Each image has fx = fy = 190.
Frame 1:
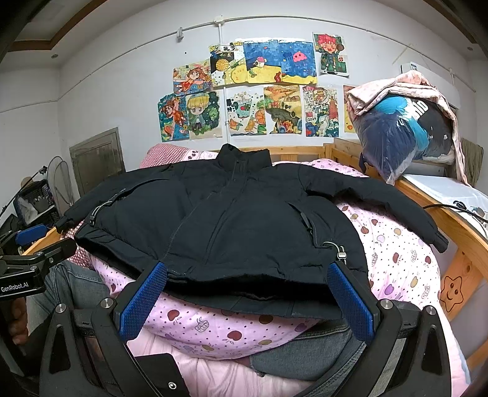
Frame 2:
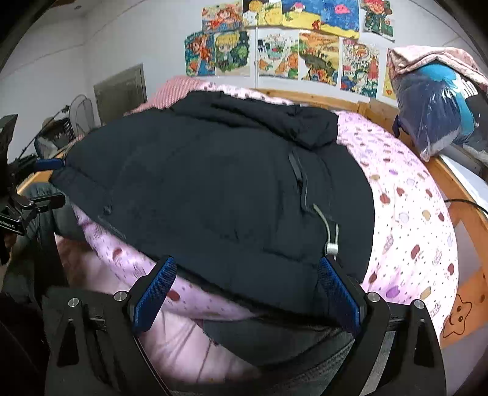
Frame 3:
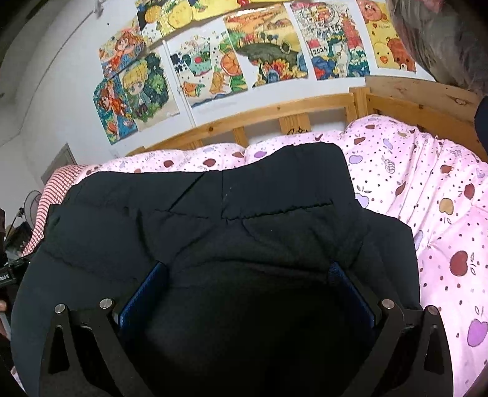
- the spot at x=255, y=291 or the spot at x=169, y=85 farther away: The spot at x=169, y=85
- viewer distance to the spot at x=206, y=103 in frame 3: 29 inches
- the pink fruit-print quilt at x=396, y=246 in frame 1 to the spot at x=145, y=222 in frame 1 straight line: 17 inches
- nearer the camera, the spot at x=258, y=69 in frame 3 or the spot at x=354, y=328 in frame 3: The spot at x=354, y=328 in frame 3
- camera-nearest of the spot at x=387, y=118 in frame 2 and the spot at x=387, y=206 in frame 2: The spot at x=387, y=206 in frame 2
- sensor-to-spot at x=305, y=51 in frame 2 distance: 33 inches
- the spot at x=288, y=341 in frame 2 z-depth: 7 inches
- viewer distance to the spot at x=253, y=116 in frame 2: 15 inches
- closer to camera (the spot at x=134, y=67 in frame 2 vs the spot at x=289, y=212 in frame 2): The spot at x=289, y=212 in frame 2
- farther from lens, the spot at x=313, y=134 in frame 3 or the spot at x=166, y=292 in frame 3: The spot at x=313, y=134 in frame 3
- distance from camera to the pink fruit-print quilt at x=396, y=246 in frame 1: 10 inches
